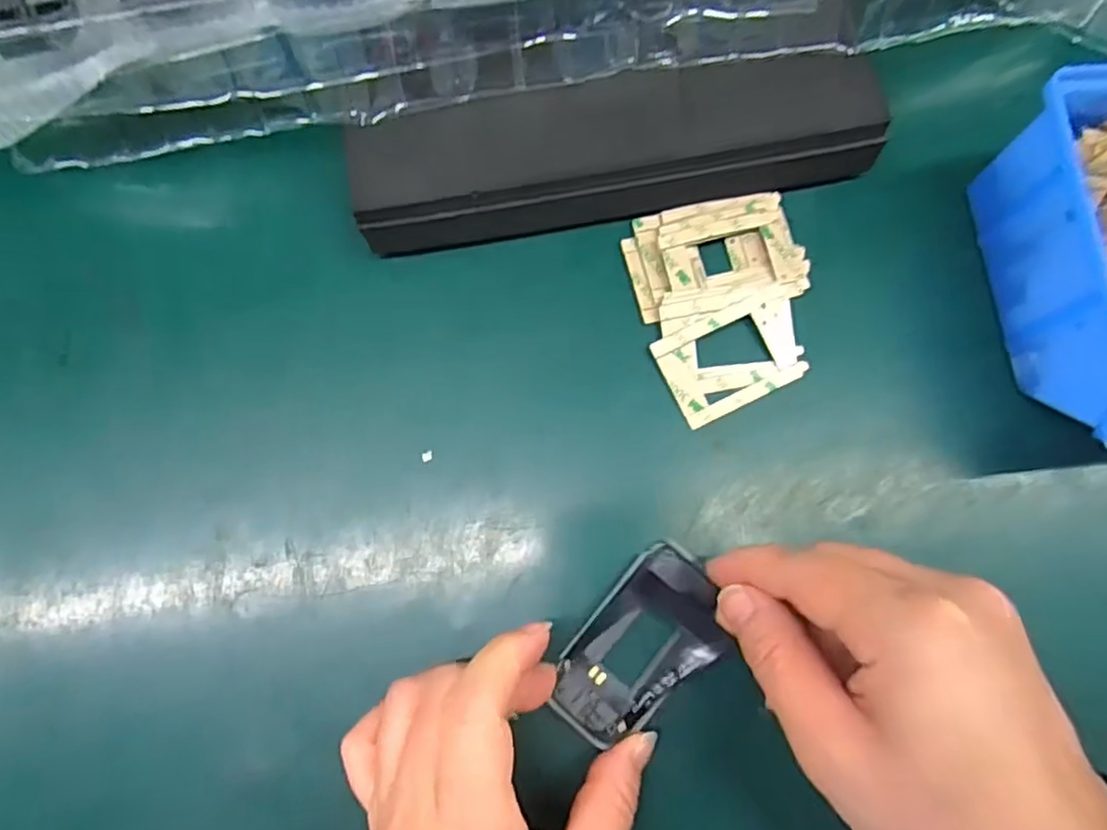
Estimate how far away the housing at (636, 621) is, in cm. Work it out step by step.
Edge pixels: (706, 572), (567, 724)
Physical span ≈ 7.7 cm
Span in pixels = √((706 - 567)² + (724 - 572)²) = 206 px
Focal length ≈ 660 px
Depth = focal length · physical span / span in pixels = 660 · 7.7 / 206 = 24.7 cm
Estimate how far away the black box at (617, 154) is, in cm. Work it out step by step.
Edge pixels: (350, 195), (886, 99)
Physical span ≈ 22.9 cm
Span in pixels = √((886 - 350)² + (195 - 99)²) = 545 px
Depth = focal length · physical span / span in pixels = 660 · 22.9 / 545 = 27.7 cm
